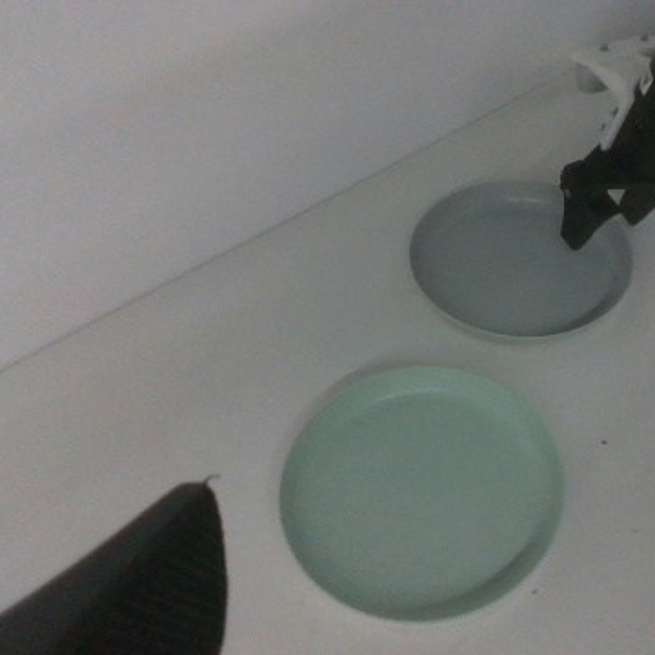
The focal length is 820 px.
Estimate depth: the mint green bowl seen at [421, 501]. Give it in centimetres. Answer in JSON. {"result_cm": 56.4}
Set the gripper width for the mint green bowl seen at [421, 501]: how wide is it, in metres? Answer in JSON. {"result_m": 0.188}
